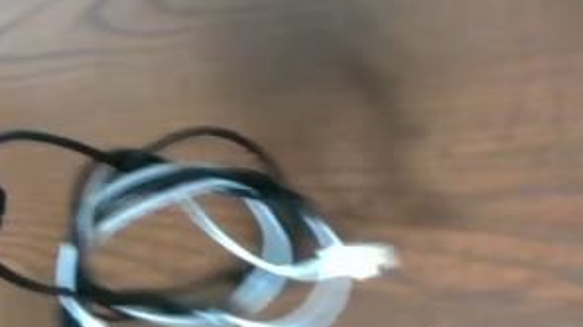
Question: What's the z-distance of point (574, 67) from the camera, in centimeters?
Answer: 34.2 centimeters

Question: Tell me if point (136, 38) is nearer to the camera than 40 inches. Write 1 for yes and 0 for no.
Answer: 1

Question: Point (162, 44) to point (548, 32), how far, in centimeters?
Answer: 30.7 centimeters

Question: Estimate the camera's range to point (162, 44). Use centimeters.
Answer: 53.5 centimeters

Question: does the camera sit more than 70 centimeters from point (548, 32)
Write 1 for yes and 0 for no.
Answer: 0

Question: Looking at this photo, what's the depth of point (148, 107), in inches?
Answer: 20.5 inches

